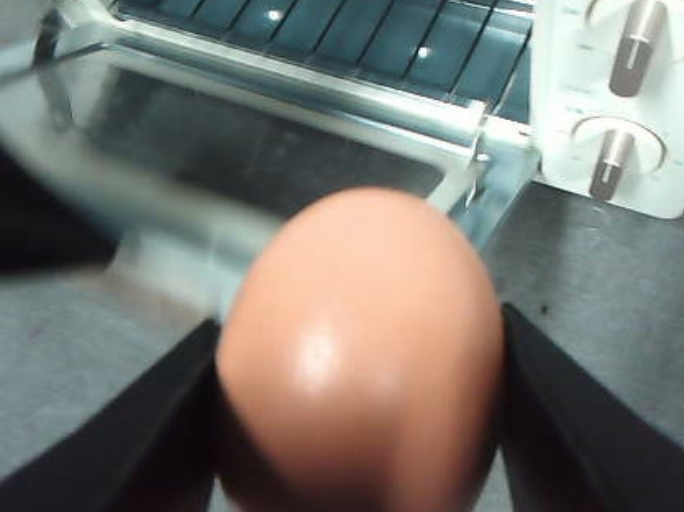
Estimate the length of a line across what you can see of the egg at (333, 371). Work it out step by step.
Actual size ≈ 3.8 cm
Endpoints: (217, 371), (501, 371)
Size in pixels = 501 - 217 = 284 px
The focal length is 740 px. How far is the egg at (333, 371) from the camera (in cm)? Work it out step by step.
Distance from the camera = focal length * actual size / size in pixels = 740 * 3.8 / 284 = 9.9 cm
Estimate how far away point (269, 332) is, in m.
0.096
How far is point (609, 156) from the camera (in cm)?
29.1
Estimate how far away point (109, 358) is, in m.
0.383
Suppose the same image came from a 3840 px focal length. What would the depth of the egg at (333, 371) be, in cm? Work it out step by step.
Distance from the camera = focal length * actual size / size in pixels = 3840 * 3.8 / 284 = 51.4 cm
